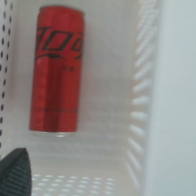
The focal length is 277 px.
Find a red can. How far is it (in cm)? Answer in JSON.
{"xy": [58, 70], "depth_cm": 28.0}
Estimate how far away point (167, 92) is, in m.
0.347
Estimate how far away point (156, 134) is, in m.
0.339
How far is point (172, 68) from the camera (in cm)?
34.8
